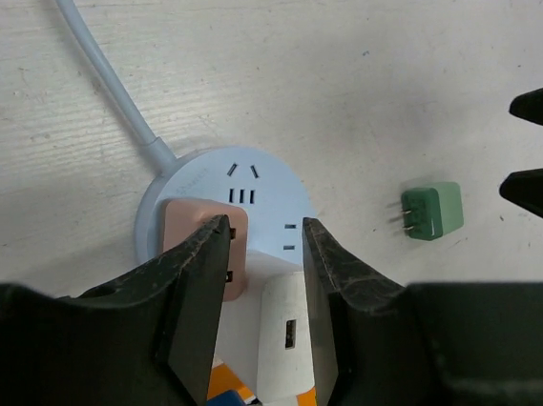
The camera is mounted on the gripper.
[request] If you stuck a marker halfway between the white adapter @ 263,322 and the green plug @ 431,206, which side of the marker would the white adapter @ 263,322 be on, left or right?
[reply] left
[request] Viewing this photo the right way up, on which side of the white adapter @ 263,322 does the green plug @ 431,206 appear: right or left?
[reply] right
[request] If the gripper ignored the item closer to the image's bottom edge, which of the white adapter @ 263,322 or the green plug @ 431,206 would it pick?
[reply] the green plug
